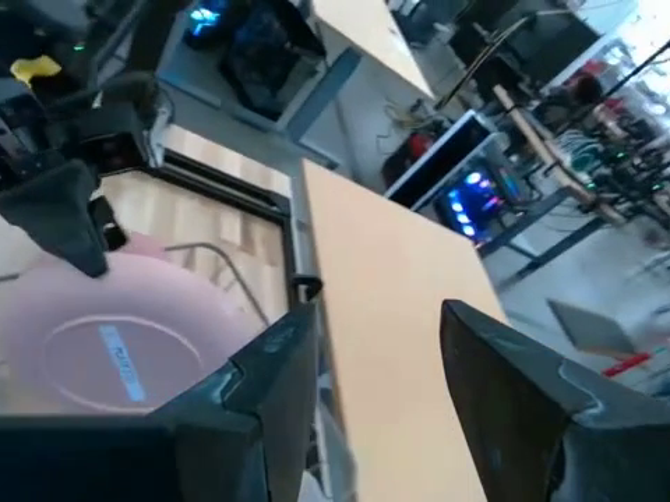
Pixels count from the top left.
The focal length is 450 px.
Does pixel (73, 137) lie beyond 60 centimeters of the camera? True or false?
false

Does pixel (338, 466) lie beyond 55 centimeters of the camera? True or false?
true

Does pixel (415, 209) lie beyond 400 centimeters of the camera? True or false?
false

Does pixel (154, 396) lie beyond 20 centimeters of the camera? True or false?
true

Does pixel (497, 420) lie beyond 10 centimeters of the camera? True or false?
false

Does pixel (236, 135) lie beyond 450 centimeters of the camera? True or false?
false

